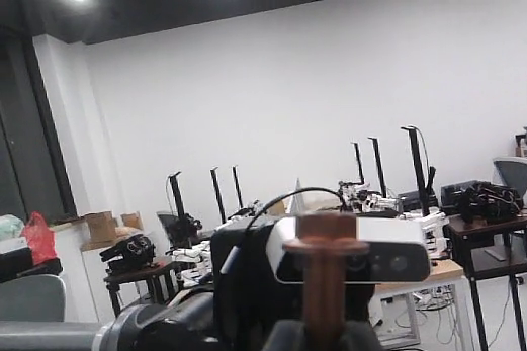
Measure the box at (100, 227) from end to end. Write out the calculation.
Actual span ≈ 27.0 cm
Endpoints: (99, 212), (102, 241)
Apparent span = √((102 - 99)² + (241 - 212)²) = 29 px
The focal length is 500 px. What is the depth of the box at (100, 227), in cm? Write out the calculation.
Distance = focal length · actual span / apparent span = 500 · 27.0 / 29 = 465.5 cm
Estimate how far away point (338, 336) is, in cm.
11.2
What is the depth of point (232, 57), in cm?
492.1
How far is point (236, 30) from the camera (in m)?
4.882
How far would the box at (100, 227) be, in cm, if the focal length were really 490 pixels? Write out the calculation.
Distance = focal length · actual span / apparent span = 490 · 27.0 / 29 = 456.2 cm
